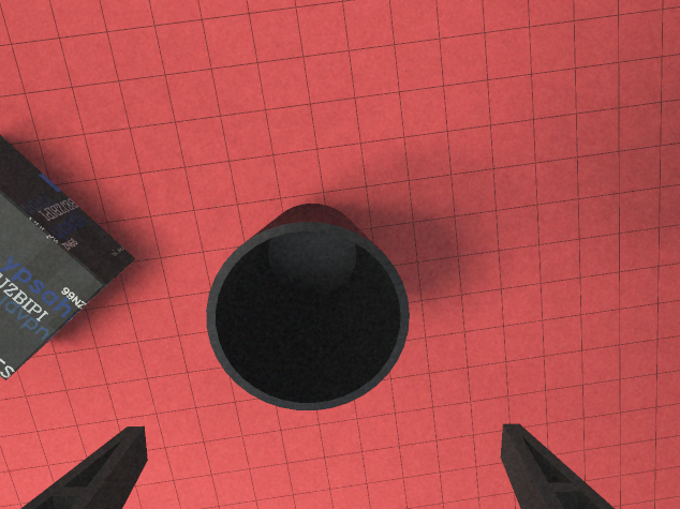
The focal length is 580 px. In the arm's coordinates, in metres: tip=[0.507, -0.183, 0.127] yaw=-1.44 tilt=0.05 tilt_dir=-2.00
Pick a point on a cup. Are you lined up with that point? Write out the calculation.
Cup: pixel (308, 312)
Spot straight below the gripper: (323, 276)
Offset right in the image ≈ -0.007 m
Offset up in the image ≈ -0.011 m
Image right, in the arm's axes = (cos(yaw), sin(yaw)) = (cos(-1.44), sin(-1.44)) = (0.130, -0.991)
Image up, in the arm's axes = (-sin(yaw), cos(yaw)) = (0.991, 0.130)
Move = offset right × image right + offset up × image up = -0.007 × (0.130, -0.991) + (-0.011) × (0.991, 0.130) = (-0.012, 0.006) m
New position = tip + move = (0.507, -0.183) + (-0.012, 0.006) = (0.495, -0.177) m
Distance to move = √((-0.012)² + 0.006²) = 0.013 m
Lined up (within 0.02 m)? 0.013 < 0.02, so yes
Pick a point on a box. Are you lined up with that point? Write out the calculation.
Box: pixel (0, 251)
Spot straight below the gripper: (323, 276)
Offset right in the image ≈ -0.124 m
Offset up in the image ≈ 0.024 m
Image right, in the arm's axes = (cos(yaw), sin(yaw)) = (cos(-1.44), sin(-1.44)) = (0.130, -0.991)
Image up, in the arm's axes = (-sin(yaw), cos(yaw)) = (0.991, 0.130)
Move = offset right × image right + offset up × image up = -0.124 × (0.130, -0.991) + 0.024 × (0.991, 0.130) = (0.008, 0.126) m
New position = tip + move = (0.507, -0.183) + (0.008, 0.126) = (0.515, -0.057) m
Distance to move = √(0.008² + 0.126²) = 0.126 m
Lined up (within 0.02 m)? 0.126 ≥ 0.02, so no
